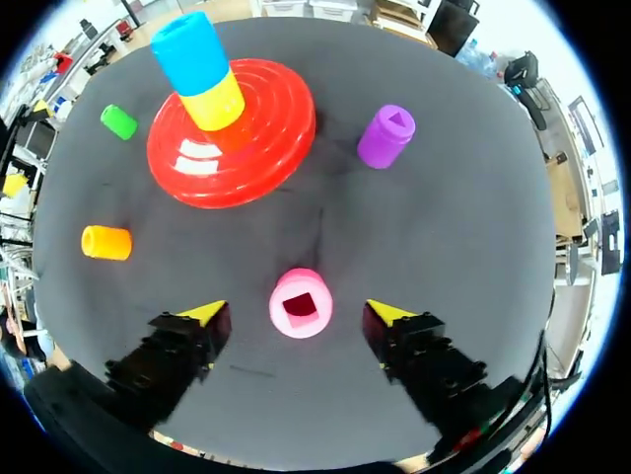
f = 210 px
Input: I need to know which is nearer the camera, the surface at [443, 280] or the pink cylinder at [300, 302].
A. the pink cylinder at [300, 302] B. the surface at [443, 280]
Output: A
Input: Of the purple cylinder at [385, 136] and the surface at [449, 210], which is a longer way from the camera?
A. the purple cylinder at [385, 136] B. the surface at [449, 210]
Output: B
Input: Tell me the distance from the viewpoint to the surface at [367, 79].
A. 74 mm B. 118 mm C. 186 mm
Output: C
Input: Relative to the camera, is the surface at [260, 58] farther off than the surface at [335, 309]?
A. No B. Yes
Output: B
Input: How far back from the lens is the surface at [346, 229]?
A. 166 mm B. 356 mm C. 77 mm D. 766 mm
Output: A
